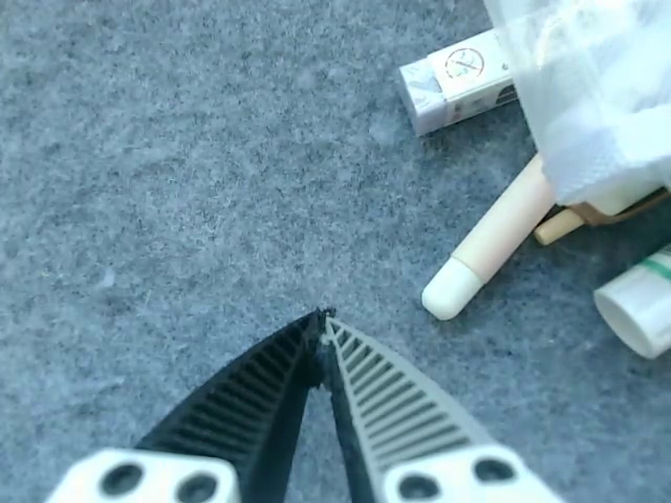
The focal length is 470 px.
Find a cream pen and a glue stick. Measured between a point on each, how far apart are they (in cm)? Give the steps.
Cream pen: at (493, 240), depth: about 12.9 cm
Glue stick: at (640, 309), depth: about 11.2 cm
Gap across the image: about 3.4 cm
Depth gap = 12.9 - 11.2 = 1.7 cm
Distance = sqrt(gap across the image^2 + depth gap^2) = sqrt(3.4^2 + 1.7^2) = 3.8 cm
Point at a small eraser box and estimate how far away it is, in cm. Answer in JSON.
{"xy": [461, 79], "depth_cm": 12.7}
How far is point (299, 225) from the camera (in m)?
0.146
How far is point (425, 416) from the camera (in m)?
0.089
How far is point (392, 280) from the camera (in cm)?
13.9
